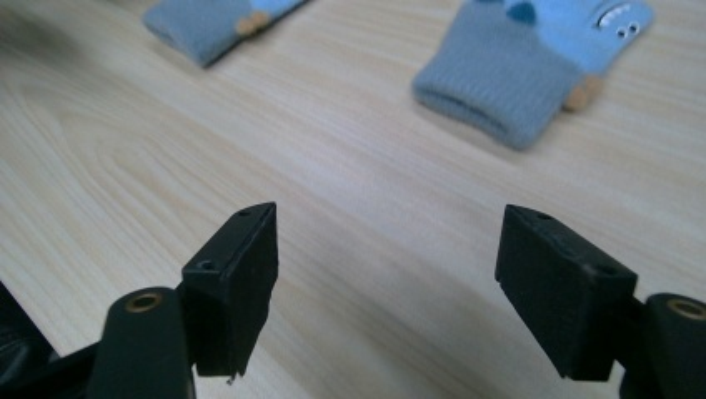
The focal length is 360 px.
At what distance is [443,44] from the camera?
169mm

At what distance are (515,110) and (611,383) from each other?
0.10 metres

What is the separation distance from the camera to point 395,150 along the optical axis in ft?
0.52

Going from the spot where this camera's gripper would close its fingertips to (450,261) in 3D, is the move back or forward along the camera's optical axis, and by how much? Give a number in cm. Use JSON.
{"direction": "forward", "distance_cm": 1.8}

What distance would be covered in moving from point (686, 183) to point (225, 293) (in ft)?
0.53

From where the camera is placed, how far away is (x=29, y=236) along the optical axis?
16.4 cm

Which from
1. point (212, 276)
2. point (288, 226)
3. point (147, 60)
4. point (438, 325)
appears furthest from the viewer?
point (147, 60)

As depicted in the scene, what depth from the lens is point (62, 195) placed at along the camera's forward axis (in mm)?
173

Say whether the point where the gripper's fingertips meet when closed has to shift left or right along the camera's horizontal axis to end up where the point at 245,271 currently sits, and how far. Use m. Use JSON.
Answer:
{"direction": "left", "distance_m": 0.031}

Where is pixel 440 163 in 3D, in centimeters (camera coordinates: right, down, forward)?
(3.7, -1.5, 15.0)

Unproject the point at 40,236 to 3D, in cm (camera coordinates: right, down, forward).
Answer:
(-14.2, 1.7, 16.3)

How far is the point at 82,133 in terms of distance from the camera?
19.2 cm

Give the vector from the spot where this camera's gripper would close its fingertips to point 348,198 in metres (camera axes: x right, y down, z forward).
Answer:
(-0.010, -0.007, 0.037)

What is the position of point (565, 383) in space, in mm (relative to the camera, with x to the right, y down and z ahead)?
(61, 53, 103)

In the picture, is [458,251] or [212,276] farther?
[458,251]

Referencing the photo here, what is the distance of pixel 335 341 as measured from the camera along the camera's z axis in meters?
0.12

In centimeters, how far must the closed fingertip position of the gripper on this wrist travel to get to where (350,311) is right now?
3.7

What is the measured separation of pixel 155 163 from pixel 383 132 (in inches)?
4.34

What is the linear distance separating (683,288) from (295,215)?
135 mm

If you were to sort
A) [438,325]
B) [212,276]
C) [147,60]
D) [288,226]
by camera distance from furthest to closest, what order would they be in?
[147,60], [288,226], [438,325], [212,276]

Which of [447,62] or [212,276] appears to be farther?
[447,62]

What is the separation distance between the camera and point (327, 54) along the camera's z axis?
0.19m

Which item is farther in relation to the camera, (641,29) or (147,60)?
(147,60)

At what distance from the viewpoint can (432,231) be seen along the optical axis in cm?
13.7

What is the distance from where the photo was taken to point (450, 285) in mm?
127

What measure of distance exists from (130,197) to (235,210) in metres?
0.05

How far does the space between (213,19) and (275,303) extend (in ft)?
0.52
